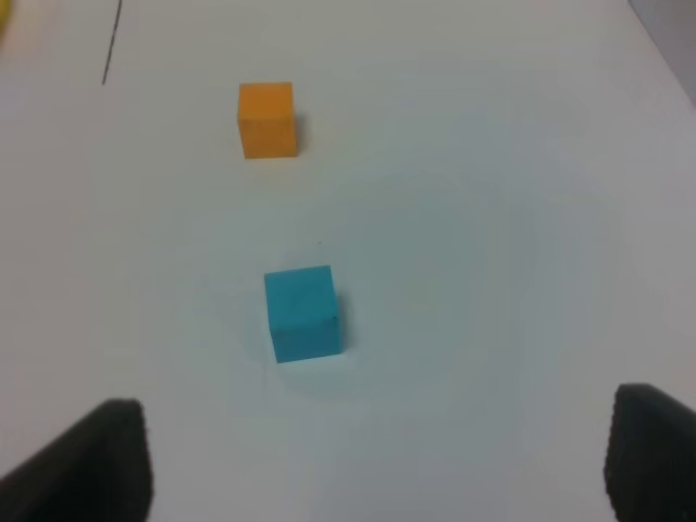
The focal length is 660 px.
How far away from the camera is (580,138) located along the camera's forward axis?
523mm

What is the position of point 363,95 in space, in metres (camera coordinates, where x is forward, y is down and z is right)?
(0.553, -0.139, 0.011)

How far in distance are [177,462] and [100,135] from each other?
0.280m

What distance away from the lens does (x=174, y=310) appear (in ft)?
1.365

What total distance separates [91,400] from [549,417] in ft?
0.847

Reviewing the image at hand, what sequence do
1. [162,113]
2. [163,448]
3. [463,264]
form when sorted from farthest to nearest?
[162,113] > [463,264] > [163,448]

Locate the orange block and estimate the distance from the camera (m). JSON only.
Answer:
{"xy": [269, 119], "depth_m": 0.474}

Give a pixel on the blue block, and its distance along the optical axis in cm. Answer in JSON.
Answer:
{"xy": [302, 311], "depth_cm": 36.0}

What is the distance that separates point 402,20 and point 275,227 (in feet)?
0.920

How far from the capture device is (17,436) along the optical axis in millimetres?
363

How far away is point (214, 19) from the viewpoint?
0.620 metres

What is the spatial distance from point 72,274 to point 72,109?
0.565 ft

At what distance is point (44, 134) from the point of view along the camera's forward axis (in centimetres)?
51.7

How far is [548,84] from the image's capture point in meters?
0.566

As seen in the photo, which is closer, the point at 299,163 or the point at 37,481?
the point at 37,481

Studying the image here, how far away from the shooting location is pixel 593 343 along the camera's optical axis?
1.331 ft

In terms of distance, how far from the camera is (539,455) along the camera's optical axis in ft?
1.185

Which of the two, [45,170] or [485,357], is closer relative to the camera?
[485,357]

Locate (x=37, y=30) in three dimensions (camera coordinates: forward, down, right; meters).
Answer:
(0.604, -0.209, -0.282)
